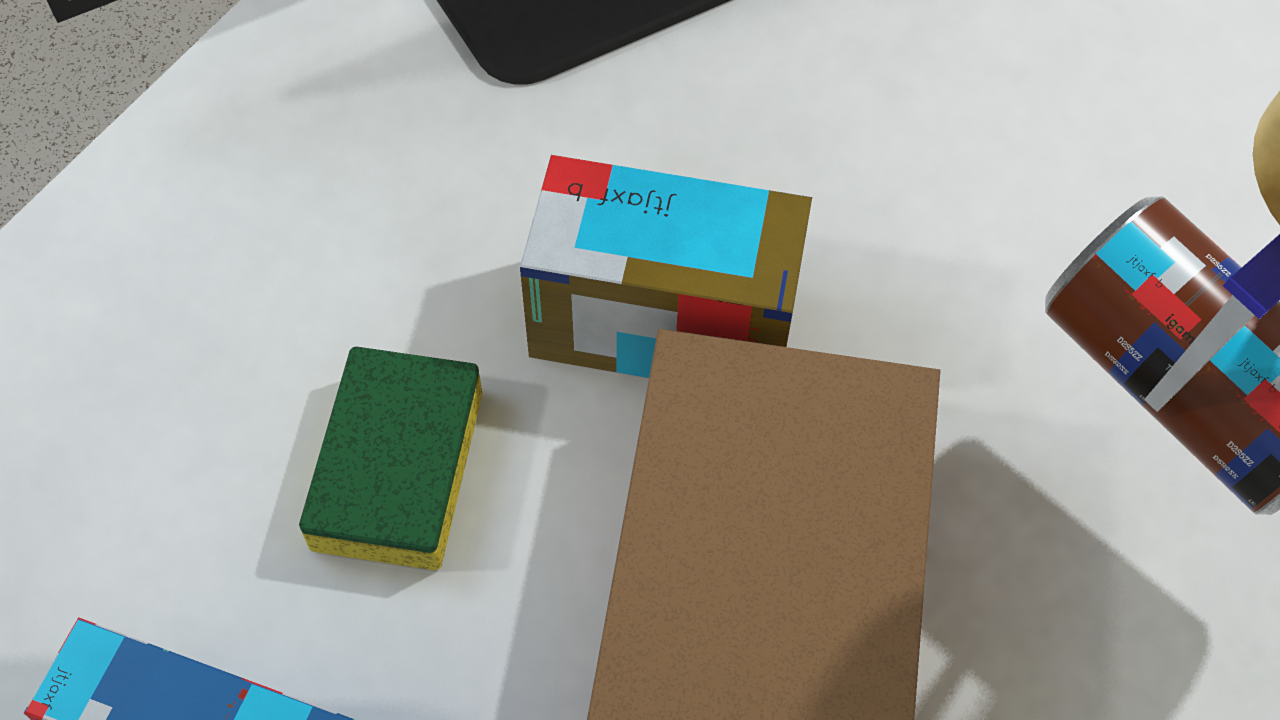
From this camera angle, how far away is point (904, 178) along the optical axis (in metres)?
0.81

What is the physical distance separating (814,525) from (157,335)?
0.34 meters

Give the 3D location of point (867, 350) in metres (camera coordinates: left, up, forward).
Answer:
(-0.111, 0.005, 0.761)

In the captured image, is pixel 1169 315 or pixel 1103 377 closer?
pixel 1169 315

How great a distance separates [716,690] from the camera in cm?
60.4

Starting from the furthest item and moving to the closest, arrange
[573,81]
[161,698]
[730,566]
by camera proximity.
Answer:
[573,81]
[730,566]
[161,698]

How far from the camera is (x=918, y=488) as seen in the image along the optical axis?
2.128 ft

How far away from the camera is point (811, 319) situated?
2.524ft

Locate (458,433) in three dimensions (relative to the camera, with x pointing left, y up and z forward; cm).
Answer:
(8.2, -3.3, 70.5)

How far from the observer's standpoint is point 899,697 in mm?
604

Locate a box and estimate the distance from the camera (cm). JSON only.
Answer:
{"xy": [655, 263], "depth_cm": 68.8}

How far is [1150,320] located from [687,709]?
233 mm

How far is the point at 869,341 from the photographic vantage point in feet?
2.50

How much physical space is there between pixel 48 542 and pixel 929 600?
0.40 meters

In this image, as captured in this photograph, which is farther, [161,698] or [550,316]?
[550,316]

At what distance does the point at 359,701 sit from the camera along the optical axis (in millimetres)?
671

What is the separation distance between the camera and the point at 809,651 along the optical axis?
24.13 inches

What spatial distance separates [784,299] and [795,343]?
0.283 feet
